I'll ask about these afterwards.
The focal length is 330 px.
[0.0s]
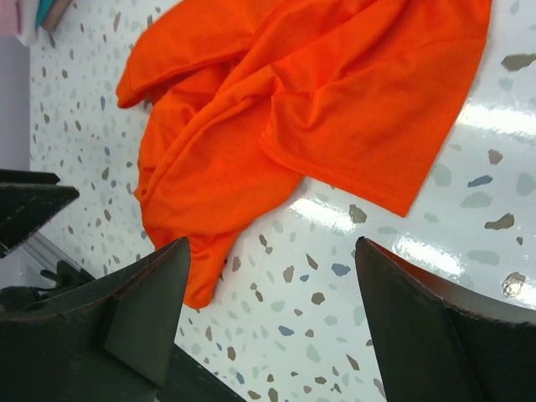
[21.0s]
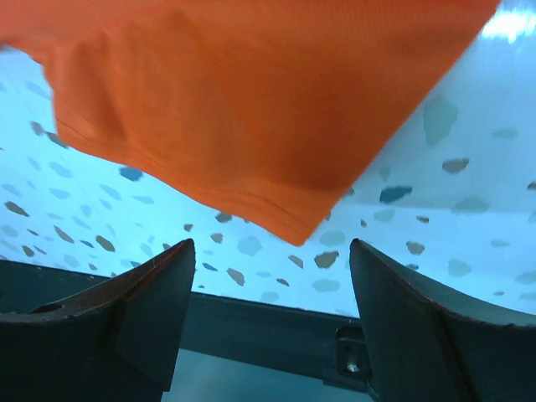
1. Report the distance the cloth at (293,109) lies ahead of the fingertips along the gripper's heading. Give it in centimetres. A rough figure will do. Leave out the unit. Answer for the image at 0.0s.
18
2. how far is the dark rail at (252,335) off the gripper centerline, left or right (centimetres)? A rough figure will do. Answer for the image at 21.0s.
2 to the left
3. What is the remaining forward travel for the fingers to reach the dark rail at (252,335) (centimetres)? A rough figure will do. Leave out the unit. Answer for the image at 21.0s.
2
